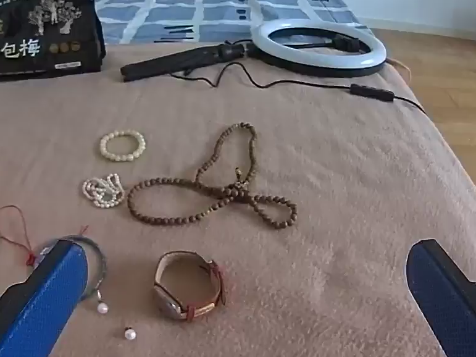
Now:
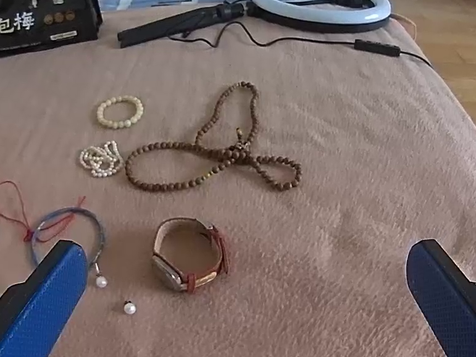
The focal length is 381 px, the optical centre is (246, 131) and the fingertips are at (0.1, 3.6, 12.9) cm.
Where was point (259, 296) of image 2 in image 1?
[255, 327]
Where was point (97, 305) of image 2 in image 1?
[99, 330]
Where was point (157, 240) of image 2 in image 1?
[158, 271]
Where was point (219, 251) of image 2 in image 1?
[217, 283]
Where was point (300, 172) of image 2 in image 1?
[296, 212]
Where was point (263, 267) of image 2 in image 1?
[259, 300]
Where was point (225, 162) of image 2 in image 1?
[224, 199]
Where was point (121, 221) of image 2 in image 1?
[123, 251]
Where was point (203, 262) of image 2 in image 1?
[202, 293]
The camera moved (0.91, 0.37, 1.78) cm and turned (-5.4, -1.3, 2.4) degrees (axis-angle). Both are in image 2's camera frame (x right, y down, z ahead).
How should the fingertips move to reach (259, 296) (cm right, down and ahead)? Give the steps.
Match in image 1: (255, 327)
Lens distortion: too large to triangulate
Estimated depth ≈ 25.8 cm
Right of the camera ≈ 0.9 cm
Down from the camera ≈ 11.9 cm
From the fingertips = (right, down, depth) - fingertips = (0.9, 11.9, 25.8) - (0.1, 3.6, 12.9) = (0.8, 8.3, 12.9) cm
Would the fingertips close on that exact spot? no
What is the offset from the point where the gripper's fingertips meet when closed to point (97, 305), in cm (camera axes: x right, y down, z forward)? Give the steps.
Match in image 1: (99, 330)
Lens distortion: too large to triangulate
Estimated depth ≈ 24.9 cm
Right of the camera ≈ -11.2 cm
Down from the camera ≈ 13.0 cm
From the fingertips = (right, down, depth) - fingertips = (-11.2, 13.0, 24.9) - (0.1, 3.6, 12.9) = (-11.3, 9.4, 12.0) cm
Would the fingertips close on that exact spot? no
